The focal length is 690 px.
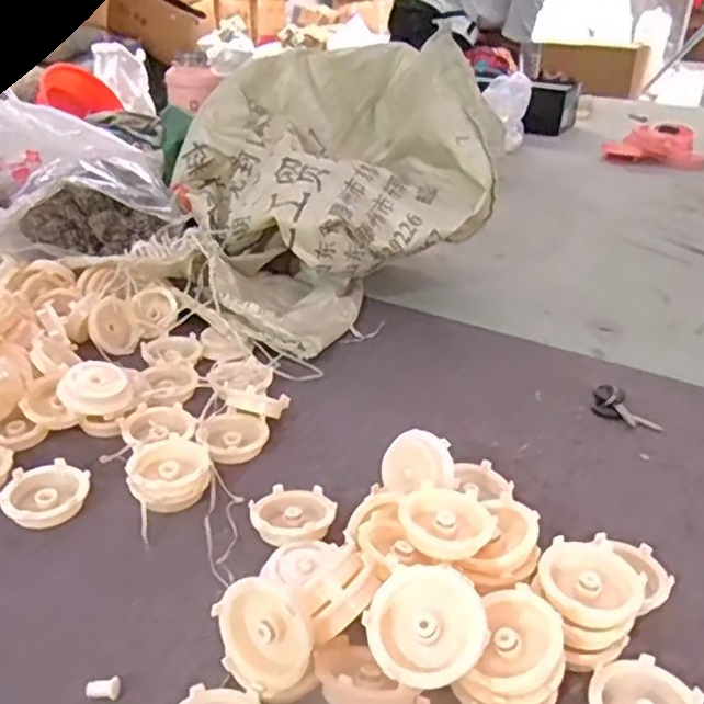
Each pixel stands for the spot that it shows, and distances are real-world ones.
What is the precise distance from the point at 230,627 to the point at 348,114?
70.0 cm

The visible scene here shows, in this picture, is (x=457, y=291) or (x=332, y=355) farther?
(x=457, y=291)

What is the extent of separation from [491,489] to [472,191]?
38.6 centimetres

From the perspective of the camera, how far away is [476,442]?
610mm

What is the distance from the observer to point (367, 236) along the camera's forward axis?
740 mm

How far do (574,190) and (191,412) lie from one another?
3.284 ft

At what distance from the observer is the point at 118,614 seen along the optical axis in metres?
0.425

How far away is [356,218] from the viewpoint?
0.724 metres

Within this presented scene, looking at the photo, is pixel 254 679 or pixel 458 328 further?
pixel 458 328

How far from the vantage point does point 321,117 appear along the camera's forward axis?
877 mm

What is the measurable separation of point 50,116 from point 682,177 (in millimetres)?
1231

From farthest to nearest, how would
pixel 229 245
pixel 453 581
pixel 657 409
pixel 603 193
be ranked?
pixel 603 193
pixel 229 245
pixel 657 409
pixel 453 581

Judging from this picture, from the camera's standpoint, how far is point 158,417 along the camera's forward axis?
585mm

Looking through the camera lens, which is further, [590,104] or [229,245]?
[590,104]

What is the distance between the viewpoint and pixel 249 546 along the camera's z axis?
1.573 ft

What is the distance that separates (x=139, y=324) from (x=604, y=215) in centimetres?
87.1

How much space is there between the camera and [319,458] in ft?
1.852

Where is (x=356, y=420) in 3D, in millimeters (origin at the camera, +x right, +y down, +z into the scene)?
(4, 61, 622)

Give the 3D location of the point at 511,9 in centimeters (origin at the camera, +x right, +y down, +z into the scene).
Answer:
(54.7, -117.6, 238.4)

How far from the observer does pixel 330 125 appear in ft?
2.901

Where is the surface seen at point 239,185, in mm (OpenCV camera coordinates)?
(-129, -191, 800)

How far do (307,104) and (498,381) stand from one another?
42.7 cm

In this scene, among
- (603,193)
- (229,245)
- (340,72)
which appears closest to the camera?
(229,245)
